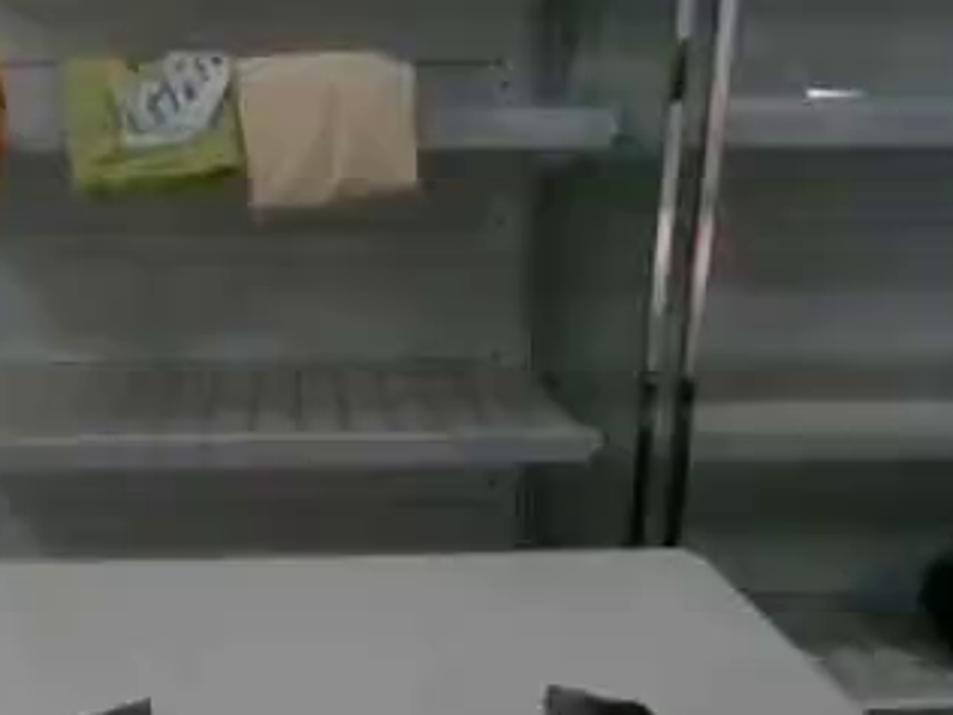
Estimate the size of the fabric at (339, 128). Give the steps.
Physical size: about 18.5 cm
Edge pixels: (246, 133), (415, 125)
Apparent size = sqrt((415 - 246)^2 + (133 - 125)^2) = 169 px
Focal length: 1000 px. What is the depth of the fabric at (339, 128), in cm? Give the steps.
Distance = focal length * physical size / apparent size = 1000 * 18.5 / 169 = 109.5 cm
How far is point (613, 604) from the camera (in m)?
0.61
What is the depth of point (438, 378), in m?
1.46
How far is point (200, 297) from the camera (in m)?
1.52
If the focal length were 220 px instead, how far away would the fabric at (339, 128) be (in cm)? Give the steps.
Distance = focal length * physical size / apparent size = 220 * 18.5 / 169 = 24.1 cm
